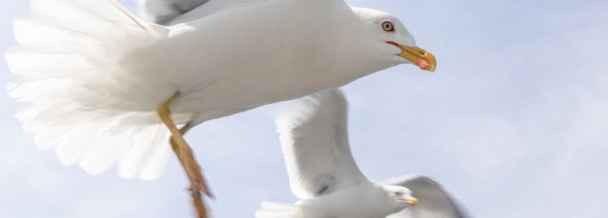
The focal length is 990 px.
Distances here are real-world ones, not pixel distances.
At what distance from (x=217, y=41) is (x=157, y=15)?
1.88 ft

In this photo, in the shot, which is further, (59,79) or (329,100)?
(329,100)

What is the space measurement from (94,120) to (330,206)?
4.20m

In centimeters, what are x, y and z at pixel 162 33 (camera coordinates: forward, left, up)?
(496, 71, 38)

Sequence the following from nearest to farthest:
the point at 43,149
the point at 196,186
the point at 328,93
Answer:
the point at 196,186 < the point at 43,149 < the point at 328,93

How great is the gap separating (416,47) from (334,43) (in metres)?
0.50

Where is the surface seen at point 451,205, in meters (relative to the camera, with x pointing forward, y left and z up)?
(9.95, -1.49, -0.97)

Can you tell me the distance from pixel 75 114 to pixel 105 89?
0.37m

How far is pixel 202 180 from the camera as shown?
486 centimetres

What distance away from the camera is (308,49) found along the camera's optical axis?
500 centimetres

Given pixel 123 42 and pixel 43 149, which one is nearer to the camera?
pixel 123 42

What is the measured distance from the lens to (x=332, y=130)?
31.4 feet

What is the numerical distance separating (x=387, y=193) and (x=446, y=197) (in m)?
0.79

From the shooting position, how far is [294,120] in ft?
31.3

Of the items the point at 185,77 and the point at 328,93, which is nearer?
the point at 185,77

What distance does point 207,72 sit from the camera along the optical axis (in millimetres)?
4993

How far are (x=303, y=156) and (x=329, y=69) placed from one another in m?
4.77

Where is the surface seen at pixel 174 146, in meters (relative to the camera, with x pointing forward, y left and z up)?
(5.48, 0.71, -0.21)

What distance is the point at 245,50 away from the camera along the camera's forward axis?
4.91m

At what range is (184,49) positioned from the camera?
4.91 metres

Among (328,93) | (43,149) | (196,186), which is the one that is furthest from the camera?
(328,93)

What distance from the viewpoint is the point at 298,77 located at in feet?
16.6

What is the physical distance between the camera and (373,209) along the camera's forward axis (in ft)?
31.1
